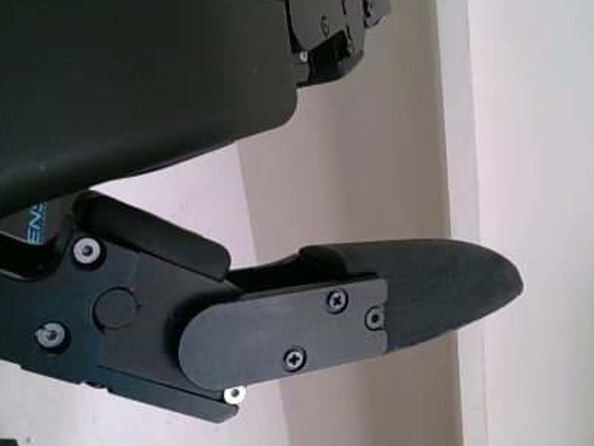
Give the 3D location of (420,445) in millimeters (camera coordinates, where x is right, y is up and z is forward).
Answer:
(133, -240, 624)

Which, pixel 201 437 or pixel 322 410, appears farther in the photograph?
pixel 322 410

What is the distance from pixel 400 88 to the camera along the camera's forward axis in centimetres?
50.4

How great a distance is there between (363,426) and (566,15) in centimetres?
43.8

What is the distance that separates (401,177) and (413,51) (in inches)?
4.29

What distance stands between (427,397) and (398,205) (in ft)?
0.689

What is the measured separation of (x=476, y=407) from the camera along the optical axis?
1.819 ft

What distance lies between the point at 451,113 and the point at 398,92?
5.4 cm

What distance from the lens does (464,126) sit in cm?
47.5

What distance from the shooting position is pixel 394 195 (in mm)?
538

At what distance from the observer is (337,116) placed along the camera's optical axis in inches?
20.78

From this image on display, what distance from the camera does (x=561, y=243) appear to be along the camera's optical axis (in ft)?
1.742

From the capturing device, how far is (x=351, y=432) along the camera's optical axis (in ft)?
2.074

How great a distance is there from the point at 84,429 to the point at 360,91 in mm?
356

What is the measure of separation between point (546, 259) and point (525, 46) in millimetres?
188

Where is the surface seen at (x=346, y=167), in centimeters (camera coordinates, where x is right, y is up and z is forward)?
(4.5, 5.1, 54.2)

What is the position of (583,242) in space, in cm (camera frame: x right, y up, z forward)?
(25.3, -1.7, 53.0)

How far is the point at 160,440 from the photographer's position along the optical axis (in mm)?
384

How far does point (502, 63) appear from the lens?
487 mm
